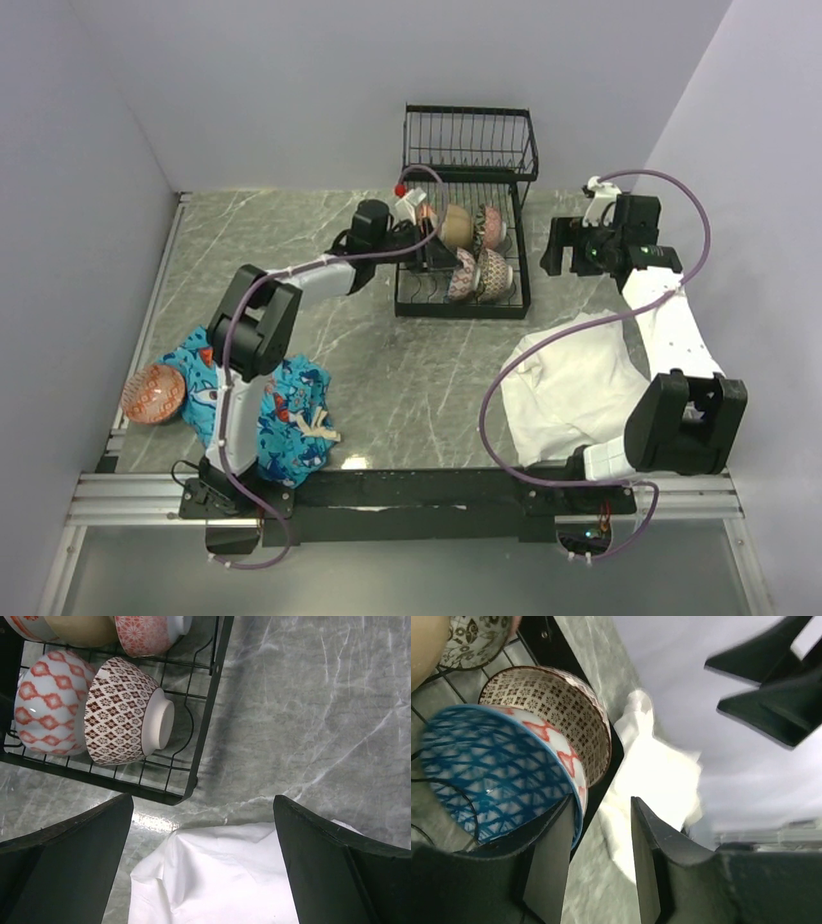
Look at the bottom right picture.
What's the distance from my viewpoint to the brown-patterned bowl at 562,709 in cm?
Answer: I'd estimate 19.4cm.
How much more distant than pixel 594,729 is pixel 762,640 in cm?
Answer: It's 8.3cm farther away.
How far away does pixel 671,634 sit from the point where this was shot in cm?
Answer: About 51.1cm.
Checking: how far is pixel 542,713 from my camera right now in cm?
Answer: 19.7cm, roughly.
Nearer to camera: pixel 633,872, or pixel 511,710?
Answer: Pixel 511,710 is closest.
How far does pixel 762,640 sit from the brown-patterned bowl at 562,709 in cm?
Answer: Somewhere around 23.6cm.
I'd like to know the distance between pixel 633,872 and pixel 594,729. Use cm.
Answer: 28.3cm or so.
